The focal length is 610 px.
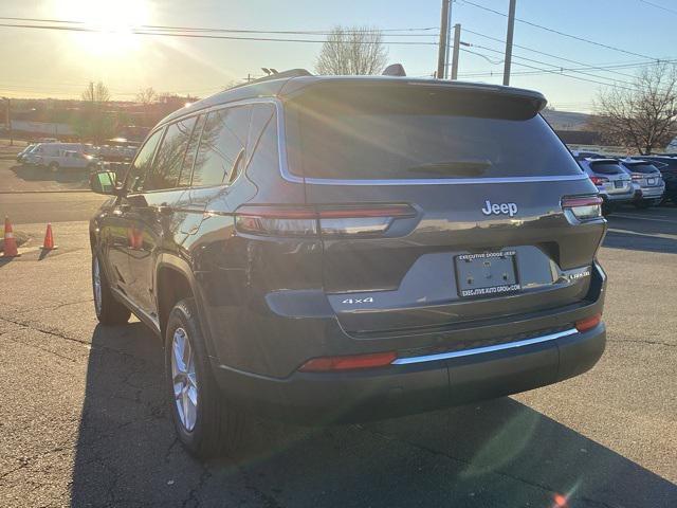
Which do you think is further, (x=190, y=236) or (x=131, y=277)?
(x=131, y=277)

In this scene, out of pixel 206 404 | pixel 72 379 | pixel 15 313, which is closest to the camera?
pixel 206 404

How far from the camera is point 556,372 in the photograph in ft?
9.79

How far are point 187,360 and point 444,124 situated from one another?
186 cm

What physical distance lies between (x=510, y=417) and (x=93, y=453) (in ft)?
7.98

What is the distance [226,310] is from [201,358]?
0.41m

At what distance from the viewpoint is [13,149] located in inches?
2601

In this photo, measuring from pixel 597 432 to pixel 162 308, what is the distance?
106 inches

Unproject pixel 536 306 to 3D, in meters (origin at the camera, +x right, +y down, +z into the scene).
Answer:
(0.96, 0.25, 2.97)

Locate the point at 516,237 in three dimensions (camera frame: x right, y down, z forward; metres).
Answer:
(0.83, -0.08, 2.87)

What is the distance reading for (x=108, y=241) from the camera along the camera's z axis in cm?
521

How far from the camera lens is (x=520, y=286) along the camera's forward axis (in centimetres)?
292

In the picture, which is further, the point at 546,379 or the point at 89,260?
the point at 89,260

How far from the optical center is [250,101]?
311cm

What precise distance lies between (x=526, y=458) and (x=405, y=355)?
1.18 metres

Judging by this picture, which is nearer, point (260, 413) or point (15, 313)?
point (260, 413)

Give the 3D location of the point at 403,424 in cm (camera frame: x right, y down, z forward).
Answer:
(39, 103, 369)

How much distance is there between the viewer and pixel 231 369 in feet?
9.14

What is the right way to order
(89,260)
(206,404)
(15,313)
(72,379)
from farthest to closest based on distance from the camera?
(89,260) > (15,313) > (72,379) > (206,404)

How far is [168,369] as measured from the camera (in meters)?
3.63

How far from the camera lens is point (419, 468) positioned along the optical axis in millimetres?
3182

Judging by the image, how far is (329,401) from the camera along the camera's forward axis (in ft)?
8.39

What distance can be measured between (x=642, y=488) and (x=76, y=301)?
230 inches
